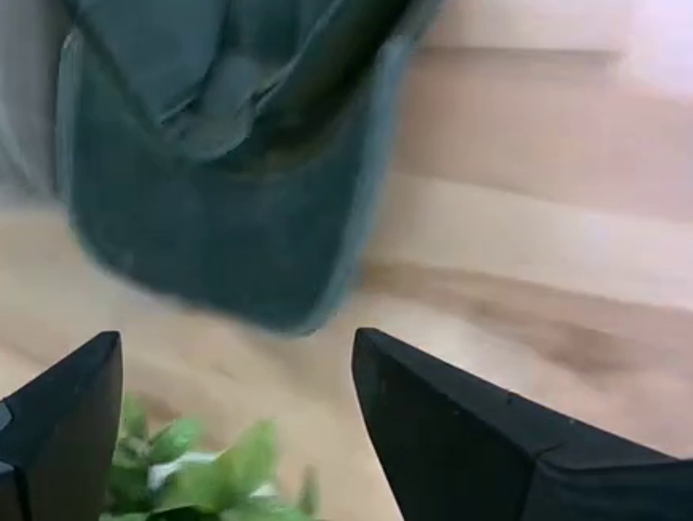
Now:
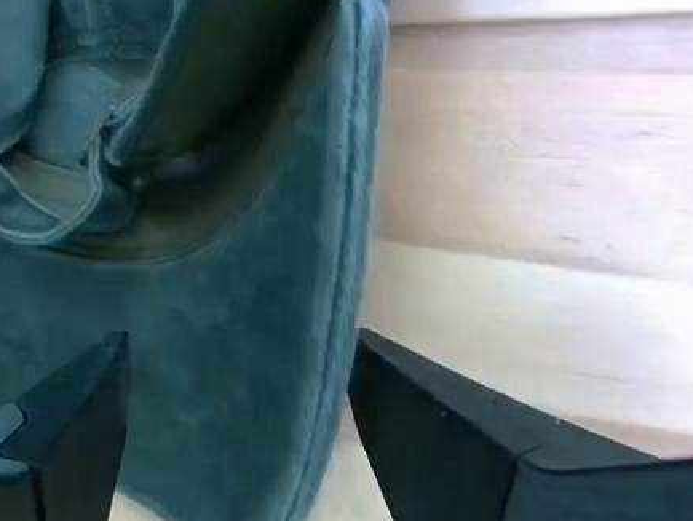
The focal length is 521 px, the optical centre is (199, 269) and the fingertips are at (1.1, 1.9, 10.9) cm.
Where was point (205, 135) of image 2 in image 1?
[311, 105]
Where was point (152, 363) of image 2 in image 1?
[263, 232]
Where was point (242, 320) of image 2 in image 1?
[317, 208]
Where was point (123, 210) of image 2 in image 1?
[256, 143]
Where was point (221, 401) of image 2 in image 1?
[300, 254]
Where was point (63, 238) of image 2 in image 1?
[216, 158]
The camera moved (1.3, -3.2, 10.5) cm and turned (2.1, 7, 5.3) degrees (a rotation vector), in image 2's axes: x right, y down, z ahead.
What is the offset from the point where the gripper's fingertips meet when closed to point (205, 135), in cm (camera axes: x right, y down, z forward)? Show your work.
In image 1: (311, 105)
Lens distortion: small, but the shift is too small to rely on once the turn is undone
Estimated depth ~ 13.6 cm
Right of the camera = (x - centre x) * depth / focal length = (205 - 199) * 13.6 / 521 = 0.2 cm
Down from the camera = (y - centre y) * depth / focal length = (135 - 269) * 13.6 / 521 = -3.5 cm
From the fingertips = (right, down, depth) - fingertips = (0.2, -3.5, 13.6) - (1.1, 1.9, 10.9) = (-0.9, -5.4, 2.7) cm
If I closed now, would that point be between the fingertips? no
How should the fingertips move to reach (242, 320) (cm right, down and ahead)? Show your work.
In image 1: (317, 208)
Lens distortion: small
Without the rotation = (317, 208) rotated by (-2.1, -7, -5.3) degrees = (246, 221)
Parallax in y = 221 - 320 = -99 px
Pixels from centre = 221 - 269 = -48 px
Depth = (focal length * move down - pixels from centre * move ahead) / parallax = (521 * (-3.2) - (-48) * 10.5) / (-99) = (-1667.2 - (-504)) / (-99) = -1163.2 / (-99) = 11.7 cm
Right of the camera = (x - centre x) * depth / focal length = (242 - 199) * 11.7 / 521 = 1.0 cm
Down from the camera = (y - centre y) * depth / focal length = (320 - 269) * 11.7 / 521 = 1.1 cm
From the fingertips = (right, down, depth) - fingertips = (1.0, 1.1, 11.7) - (1.1, 1.9, 10.9) = (-0.1, -0.8, 0.8) cm
If I closed now, would that point be between the fingertips? maybe
